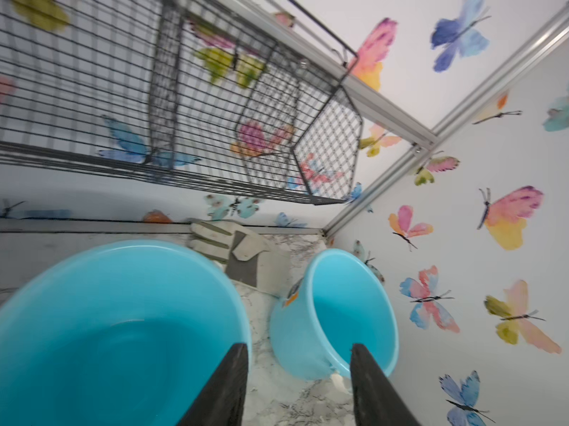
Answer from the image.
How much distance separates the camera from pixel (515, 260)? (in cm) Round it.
approx. 46 centimetres
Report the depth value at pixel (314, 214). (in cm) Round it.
approx. 72 centimetres
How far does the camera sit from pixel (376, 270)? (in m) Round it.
approx. 0.68 metres
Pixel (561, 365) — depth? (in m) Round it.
approx. 0.39 metres
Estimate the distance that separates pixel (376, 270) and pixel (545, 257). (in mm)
approx. 347 millimetres
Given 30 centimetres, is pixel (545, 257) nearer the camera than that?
no
